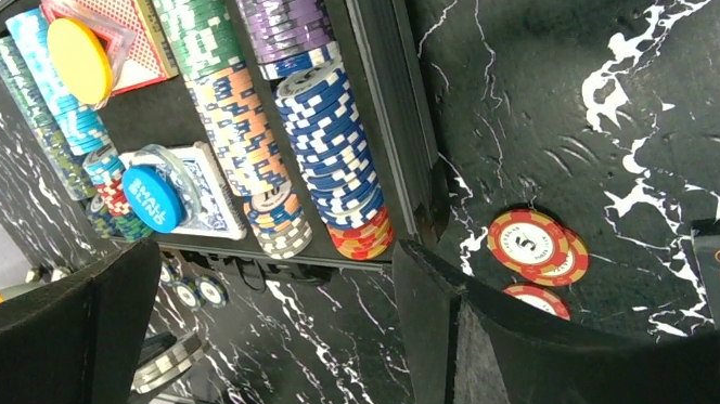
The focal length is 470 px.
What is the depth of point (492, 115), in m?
0.23
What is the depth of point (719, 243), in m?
0.20
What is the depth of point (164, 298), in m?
0.56
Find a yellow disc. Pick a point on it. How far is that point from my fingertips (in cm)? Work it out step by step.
Where the fingertips would meet: pixel (273, 250), depth ~ 14.9 cm
Yellow disc: pixel (78, 54), depth ~ 26.6 cm
Forward = object depth - fingertip depth = 26.6 - 14.9 = 11.7 cm
Right of the fingertips ~ -11.7 cm
Down from the fingertips ~ -9.7 cm
Total distance = sqrt(forward**2 + right**2 + down**2) = sqrt(11.7**2 + (-11.7)**2 + (-9.7)**2) = 19.2 cm
